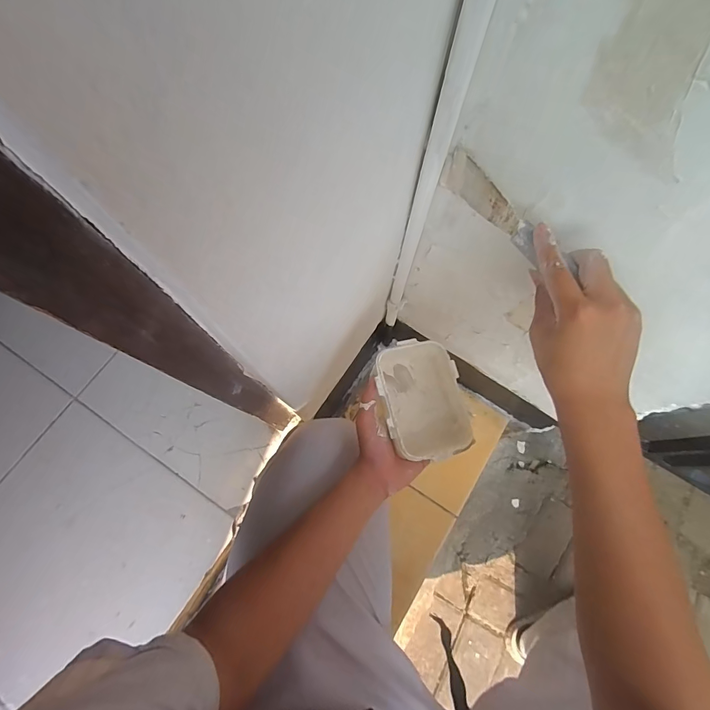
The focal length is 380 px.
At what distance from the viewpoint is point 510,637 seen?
0.949 meters

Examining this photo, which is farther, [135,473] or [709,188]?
[135,473]

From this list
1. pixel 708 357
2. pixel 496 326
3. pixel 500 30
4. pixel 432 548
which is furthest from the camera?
pixel 432 548

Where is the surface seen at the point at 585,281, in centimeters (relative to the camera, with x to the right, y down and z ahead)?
(18.9, -6.0, 31.4)

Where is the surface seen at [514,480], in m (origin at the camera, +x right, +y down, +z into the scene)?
(0.449, 0.353, 1.080)

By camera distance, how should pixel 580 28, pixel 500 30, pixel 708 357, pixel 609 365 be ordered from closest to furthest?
pixel 580 28
pixel 500 30
pixel 609 365
pixel 708 357

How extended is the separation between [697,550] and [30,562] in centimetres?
155.9

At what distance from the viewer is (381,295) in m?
0.644

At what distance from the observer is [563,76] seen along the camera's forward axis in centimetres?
26.6

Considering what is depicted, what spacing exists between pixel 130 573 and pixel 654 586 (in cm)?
72.2

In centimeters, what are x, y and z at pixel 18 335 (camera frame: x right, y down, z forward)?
(-64.3, -3.7, 73.5)

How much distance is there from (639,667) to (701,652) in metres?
0.042

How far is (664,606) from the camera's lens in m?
0.288

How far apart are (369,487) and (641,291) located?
0.345m

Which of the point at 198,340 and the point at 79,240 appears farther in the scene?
the point at 198,340

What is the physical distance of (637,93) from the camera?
24.8 cm

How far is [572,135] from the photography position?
294mm

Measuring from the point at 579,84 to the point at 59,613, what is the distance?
3.115ft

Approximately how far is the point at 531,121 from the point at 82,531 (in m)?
0.860

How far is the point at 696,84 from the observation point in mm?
229

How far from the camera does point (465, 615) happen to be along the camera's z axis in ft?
3.248

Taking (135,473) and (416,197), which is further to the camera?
(135,473)

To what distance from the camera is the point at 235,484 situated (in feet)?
2.267
